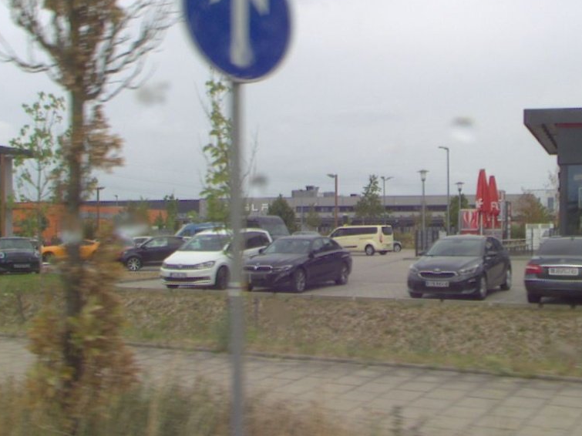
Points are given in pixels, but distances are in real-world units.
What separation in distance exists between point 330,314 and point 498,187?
27.8 meters

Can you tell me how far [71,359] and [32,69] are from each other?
5.04 feet

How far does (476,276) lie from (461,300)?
2.43 ft

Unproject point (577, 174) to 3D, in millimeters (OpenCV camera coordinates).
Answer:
(12993, -1888, 33637)

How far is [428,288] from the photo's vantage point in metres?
17.4

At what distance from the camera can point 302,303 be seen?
59.0 feet

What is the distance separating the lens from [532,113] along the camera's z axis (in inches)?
1343

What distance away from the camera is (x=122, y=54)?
14.2 ft

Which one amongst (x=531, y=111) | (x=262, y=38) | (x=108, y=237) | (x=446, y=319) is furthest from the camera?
(x=531, y=111)

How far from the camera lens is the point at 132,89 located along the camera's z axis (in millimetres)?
4452

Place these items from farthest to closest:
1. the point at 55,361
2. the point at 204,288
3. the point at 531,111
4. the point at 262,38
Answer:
the point at 531,111
the point at 204,288
the point at 55,361
the point at 262,38

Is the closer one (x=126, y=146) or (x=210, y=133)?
(x=126, y=146)

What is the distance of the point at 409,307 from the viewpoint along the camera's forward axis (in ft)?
54.1

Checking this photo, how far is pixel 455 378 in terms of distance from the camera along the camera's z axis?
7.32 meters

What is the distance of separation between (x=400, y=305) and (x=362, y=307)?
85 cm

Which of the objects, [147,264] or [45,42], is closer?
[45,42]

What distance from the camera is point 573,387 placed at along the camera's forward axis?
6768 mm

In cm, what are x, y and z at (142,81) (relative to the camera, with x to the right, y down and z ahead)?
(-79, -70, 414)

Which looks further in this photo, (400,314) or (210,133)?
(400,314)

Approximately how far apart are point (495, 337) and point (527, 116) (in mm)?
21768

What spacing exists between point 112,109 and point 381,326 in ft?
40.2

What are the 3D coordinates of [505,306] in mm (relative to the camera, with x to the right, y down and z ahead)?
(4608, 1824, 15929)

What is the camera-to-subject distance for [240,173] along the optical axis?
47.2 ft
